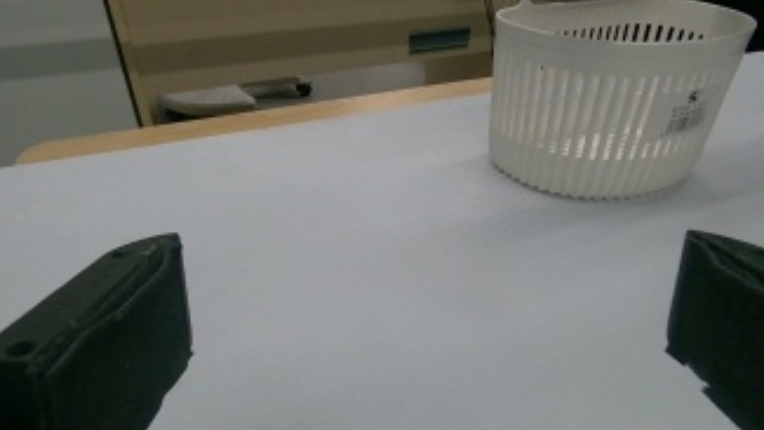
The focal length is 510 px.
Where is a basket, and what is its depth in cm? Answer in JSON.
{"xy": [617, 64], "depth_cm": 27.3}
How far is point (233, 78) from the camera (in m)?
1.42
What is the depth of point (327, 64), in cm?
150.3
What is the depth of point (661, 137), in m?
0.30
